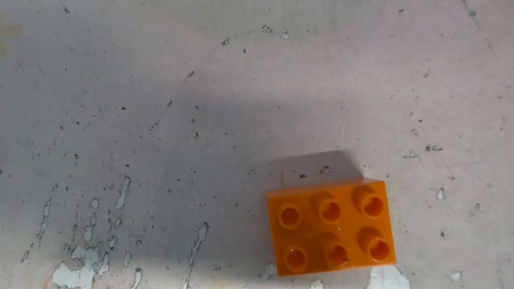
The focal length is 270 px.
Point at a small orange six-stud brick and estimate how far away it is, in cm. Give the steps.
Pixel: (331, 228)
Endpoints: (271, 235), (390, 220)
Apparent span = √((390 - 271)² + (235 - 220)²) = 120 px
True span ≈ 4.7 cm
Distance from the camera = focal length · true span / apparent span = 270 · 4.7 / 120 = 10.6 cm
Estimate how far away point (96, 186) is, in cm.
13.9
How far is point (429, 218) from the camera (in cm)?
12.3
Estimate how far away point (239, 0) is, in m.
0.13
